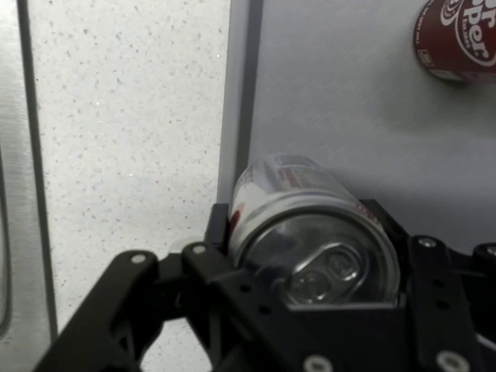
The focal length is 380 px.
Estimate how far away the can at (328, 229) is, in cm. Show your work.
Real size ≈ 5.1 cm
Edges: (230, 229), (383, 229)
Size in pixels = 383 - 230 = 153 px
Distance = focal length × real size / size in pixels = 380 × 5.1 / 153 = 12.7 cm
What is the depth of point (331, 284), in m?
0.125
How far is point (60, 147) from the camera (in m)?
0.273
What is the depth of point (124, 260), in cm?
11.6
